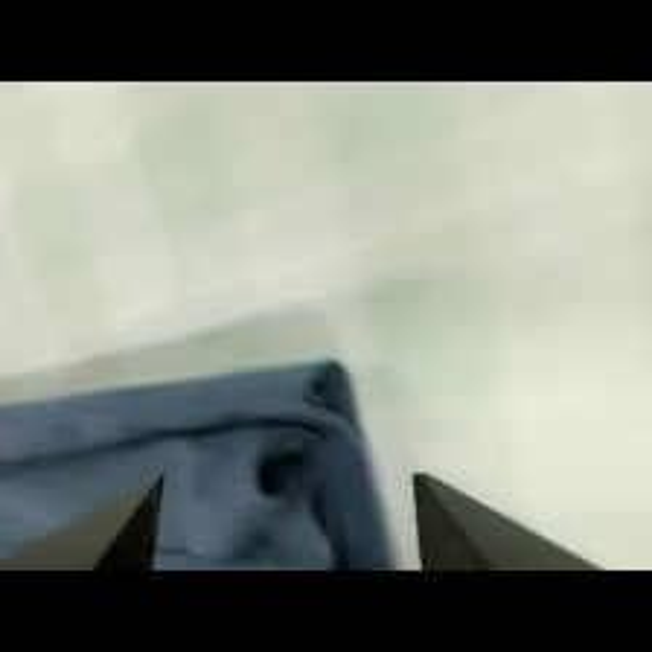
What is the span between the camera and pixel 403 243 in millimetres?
212

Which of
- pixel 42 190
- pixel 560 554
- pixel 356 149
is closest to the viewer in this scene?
pixel 560 554

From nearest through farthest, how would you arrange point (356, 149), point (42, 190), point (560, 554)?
1. point (560, 554)
2. point (356, 149)
3. point (42, 190)

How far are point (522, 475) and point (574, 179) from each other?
0.302 ft

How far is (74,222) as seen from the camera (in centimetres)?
29.1

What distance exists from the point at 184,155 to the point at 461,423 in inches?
5.47

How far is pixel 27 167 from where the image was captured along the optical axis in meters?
0.30

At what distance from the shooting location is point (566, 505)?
0.21 meters

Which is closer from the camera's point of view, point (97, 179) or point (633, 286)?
point (633, 286)

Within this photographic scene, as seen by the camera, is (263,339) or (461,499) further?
(263,339)

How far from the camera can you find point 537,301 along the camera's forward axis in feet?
0.64

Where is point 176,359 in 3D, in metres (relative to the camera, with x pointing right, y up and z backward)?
(-0.045, 0.001, -0.281)

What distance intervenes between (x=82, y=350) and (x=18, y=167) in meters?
0.09

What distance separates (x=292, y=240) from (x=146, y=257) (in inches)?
2.81

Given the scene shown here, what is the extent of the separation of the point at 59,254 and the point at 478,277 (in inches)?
7.48

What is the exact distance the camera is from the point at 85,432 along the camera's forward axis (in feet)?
1.03

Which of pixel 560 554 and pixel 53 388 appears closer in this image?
pixel 560 554

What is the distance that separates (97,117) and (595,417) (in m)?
0.21

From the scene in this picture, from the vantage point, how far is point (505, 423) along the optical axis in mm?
211

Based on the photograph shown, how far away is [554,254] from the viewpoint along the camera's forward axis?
0.19m

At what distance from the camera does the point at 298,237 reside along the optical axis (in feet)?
0.76

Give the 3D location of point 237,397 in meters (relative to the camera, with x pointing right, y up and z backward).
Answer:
(-0.018, -0.014, -0.266)

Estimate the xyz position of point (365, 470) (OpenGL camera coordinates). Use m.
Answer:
(0.030, -0.040, -0.246)
